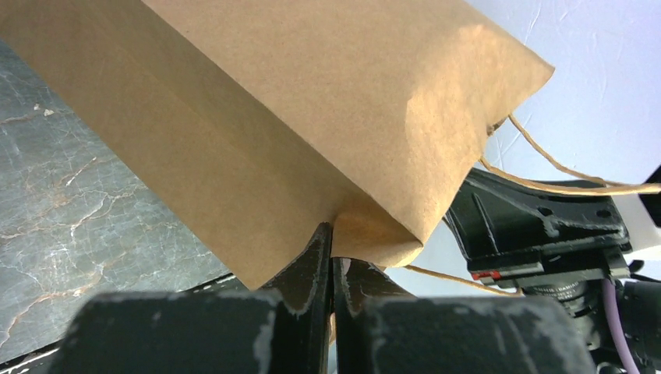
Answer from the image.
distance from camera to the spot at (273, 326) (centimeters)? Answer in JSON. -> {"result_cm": 3.2}
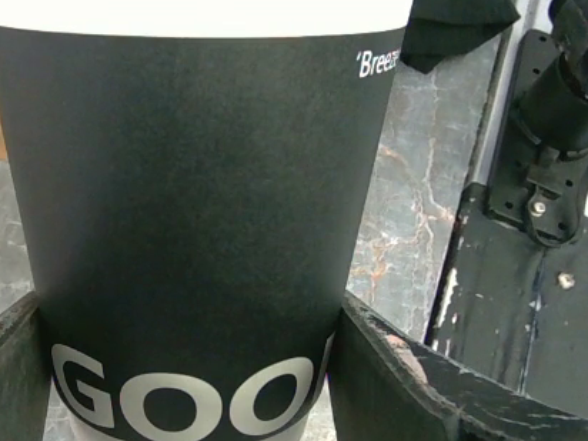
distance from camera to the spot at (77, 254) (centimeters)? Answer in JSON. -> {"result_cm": 10.2}
